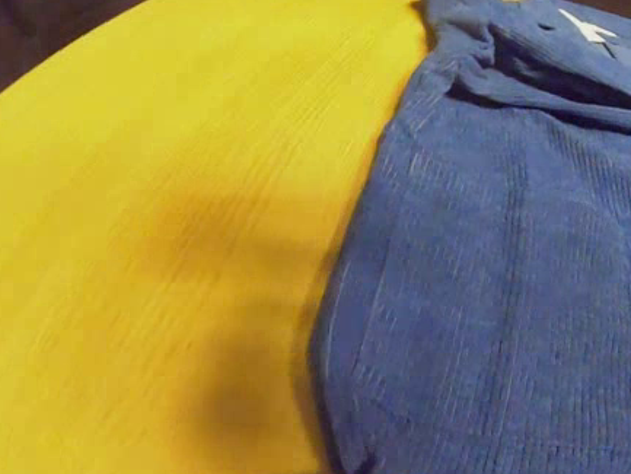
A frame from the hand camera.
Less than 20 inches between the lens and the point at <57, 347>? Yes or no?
yes

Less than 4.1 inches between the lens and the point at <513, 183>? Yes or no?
no

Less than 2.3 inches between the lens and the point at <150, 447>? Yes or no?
no

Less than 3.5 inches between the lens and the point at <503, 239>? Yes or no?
no

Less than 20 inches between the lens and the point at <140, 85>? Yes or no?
yes

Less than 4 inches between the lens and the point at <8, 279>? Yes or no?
no

